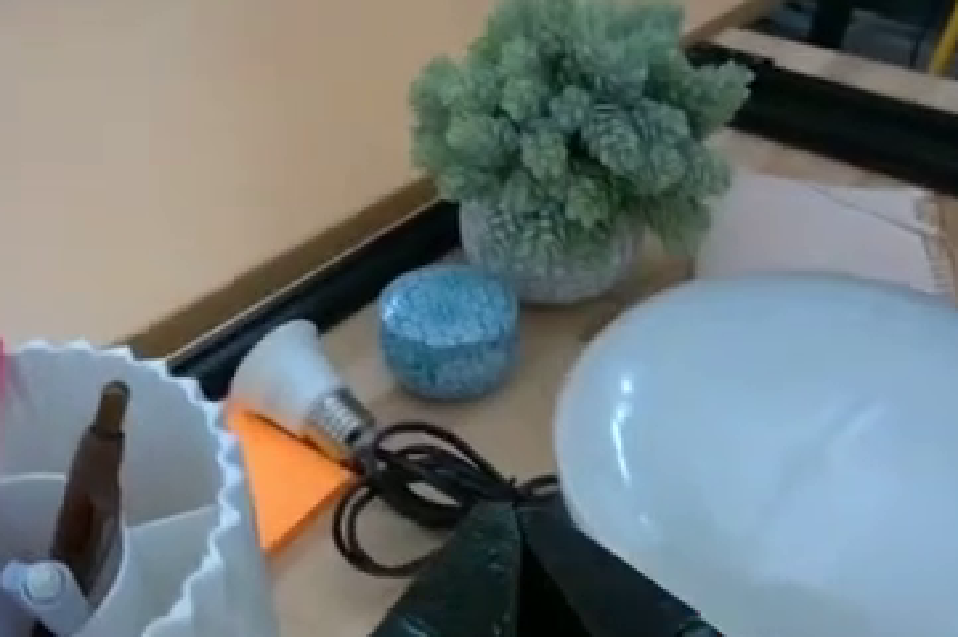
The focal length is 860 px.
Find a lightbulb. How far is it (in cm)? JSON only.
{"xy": [287, 386], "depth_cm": 34.8}
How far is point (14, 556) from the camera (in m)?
0.215
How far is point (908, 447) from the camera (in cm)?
13.8
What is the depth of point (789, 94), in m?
0.584
